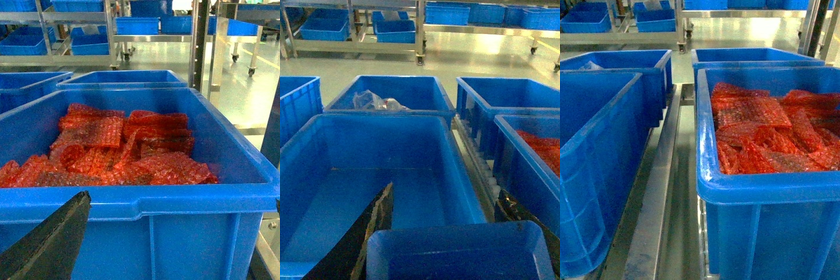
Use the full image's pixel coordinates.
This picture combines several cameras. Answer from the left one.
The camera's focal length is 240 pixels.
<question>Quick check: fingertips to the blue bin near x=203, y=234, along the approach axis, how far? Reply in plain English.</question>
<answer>For the fingertips to be even with the blue bin near x=203, y=234, the arm must advance 5.3 cm.</answer>
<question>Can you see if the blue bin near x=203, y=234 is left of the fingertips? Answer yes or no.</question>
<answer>No.</answer>
